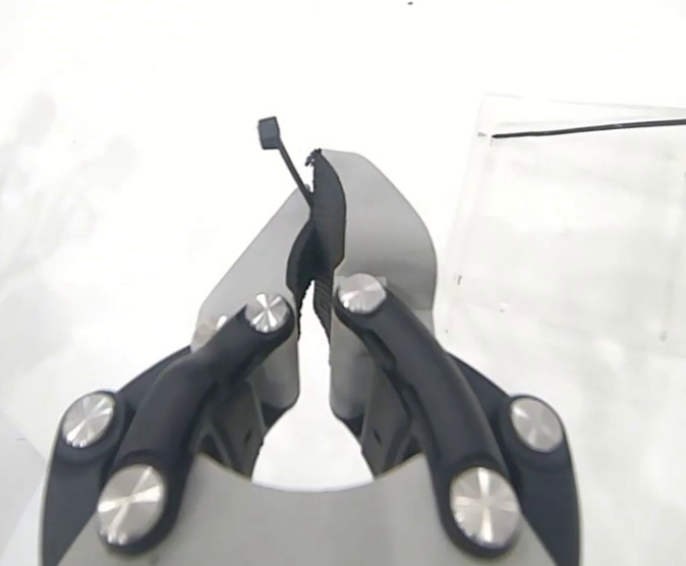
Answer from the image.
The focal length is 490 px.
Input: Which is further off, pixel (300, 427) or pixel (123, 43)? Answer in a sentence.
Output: Out of pixel (300, 427) and pixel (123, 43), the one further from the camera is pixel (123, 43).
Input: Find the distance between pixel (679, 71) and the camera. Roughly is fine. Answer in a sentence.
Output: Relative to the camera, pixel (679, 71) sits at a depth of 207 mm.
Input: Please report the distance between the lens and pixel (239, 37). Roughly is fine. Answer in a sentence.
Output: Looking through the camera, pixel (239, 37) is about 295 mm away.
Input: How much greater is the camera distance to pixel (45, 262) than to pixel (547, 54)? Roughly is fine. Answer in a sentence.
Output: The extra depth of pixel (45, 262) over pixel (547, 54) is 115 mm.
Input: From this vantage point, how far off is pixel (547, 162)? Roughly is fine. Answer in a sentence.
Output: Relative to the camera, pixel (547, 162) sits at a depth of 226 mm.
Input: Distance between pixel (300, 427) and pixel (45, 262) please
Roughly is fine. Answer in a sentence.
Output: Taking depth into account, pixel (300, 427) and pixel (45, 262) are 237 mm apart.
